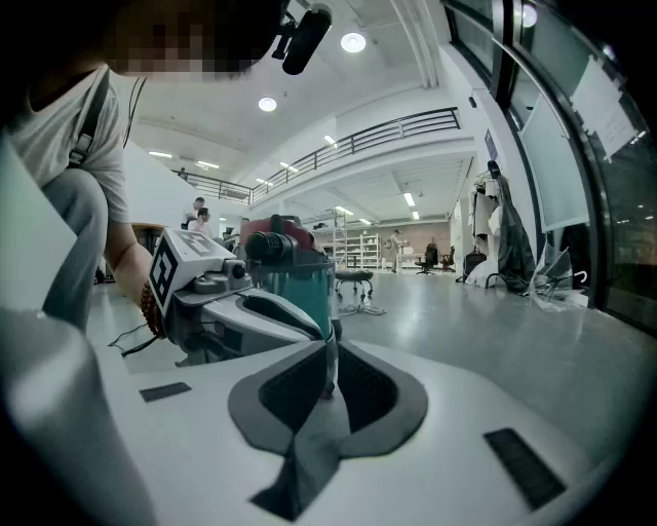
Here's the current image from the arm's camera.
How far away does the point at <210, 340> sit from the point where this was shot?
10.3 centimetres
Can you tell me which is farther away, the point at <464, 277> or the point at <370, 391>?
the point at <464, 277>
Let me know how far beyond the point at <222, 259> the point at <248, 232> sits along the viewing direction.
17.9 centimetres
Depth to the point at <219, 355>, please.
10.4 centimetres
So how far away from us is the point at <206, 303> in this picture?
11.1 centimetres
